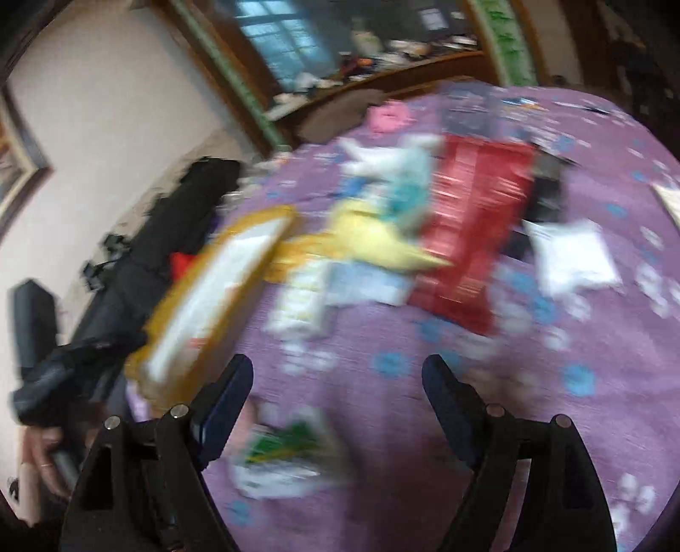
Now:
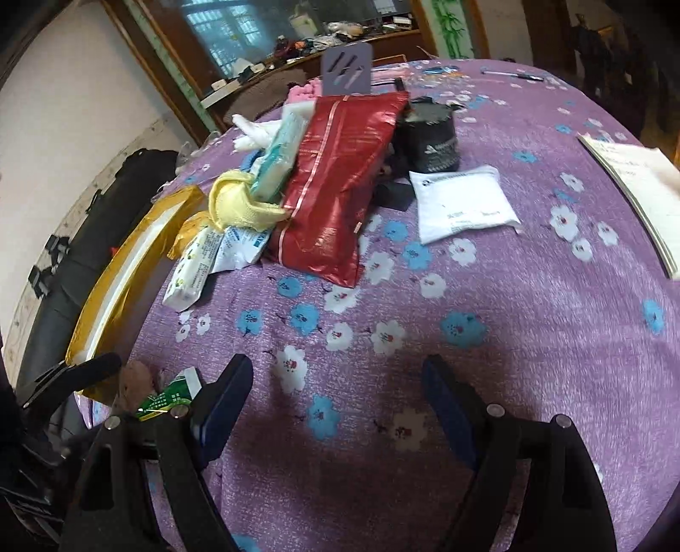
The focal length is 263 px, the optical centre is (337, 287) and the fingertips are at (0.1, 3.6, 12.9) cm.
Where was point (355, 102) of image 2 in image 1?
[489, 149]
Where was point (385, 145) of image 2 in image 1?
[526, 201]
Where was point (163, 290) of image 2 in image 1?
[262, 314]
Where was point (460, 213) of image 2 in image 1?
[575, 269]
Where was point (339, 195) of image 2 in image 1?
[480, 245]
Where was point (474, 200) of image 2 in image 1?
[585, 258]
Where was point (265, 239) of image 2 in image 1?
[402, 280]
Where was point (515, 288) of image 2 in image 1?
[617, 343]
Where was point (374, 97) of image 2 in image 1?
[504, 145]
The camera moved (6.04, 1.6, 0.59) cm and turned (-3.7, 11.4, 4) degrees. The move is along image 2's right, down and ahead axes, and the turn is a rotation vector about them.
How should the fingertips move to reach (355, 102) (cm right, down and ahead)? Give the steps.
Match in image 1: (489, 149)
Lens distortion: too large to triangulate
Depth ~ 16.0 cm
Right of the camera ~ 1.4 cm
Down from the camera ~ -13.9 cm
From the fingertips = (right, down, depth) - fingertips = (1.4, -13.9, 16.0) - (0.1, 3.6, 12.9) = (1.3, -17.5, 3.1) cm
Between the fingers? no
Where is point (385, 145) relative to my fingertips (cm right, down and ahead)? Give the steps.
Match in image 1: (526, 201)
Lens distortion: too large to triangulate
Depth ~ 15.2 cm
Right of the camera ~ 3.2 cm
Down from the camera ~ -9.4 cm
From the fingertips = (right, down, depth) - fingertips = (3.2, -9.4, 15.2) - (0.1, 3.6, 12.9) = (3.1, -13.0, 2.3) cm
Between the fingers? no
